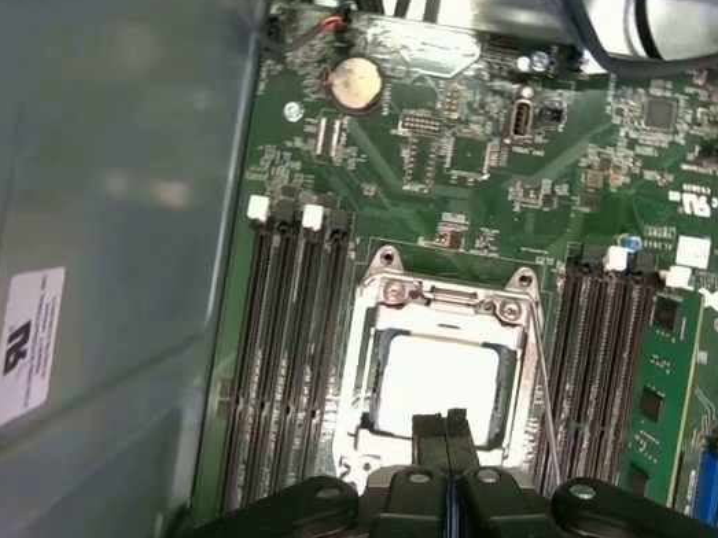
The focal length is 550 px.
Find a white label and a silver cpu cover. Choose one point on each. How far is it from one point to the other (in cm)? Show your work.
White label: pixel (21, 389), depth ≈ 10.8 cm
Silver cpu cover: pixel (435, 345), depth ≈ 21.0 cm
Gap in the image plane ≈ 8.9 cm
Depth gap = 21.0 − 10.8 = 10.2 cm
Total distance = √(gap in the image plane² + depth gap²) = √(8.9² + 10.2²) = 13.5 cm
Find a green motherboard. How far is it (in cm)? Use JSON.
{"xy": [658, 210], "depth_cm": 21.9}
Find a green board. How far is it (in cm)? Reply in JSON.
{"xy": [615, 162], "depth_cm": 21.9}
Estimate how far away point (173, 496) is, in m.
0.211
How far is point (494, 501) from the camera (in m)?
0.098
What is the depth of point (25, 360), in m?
0.108
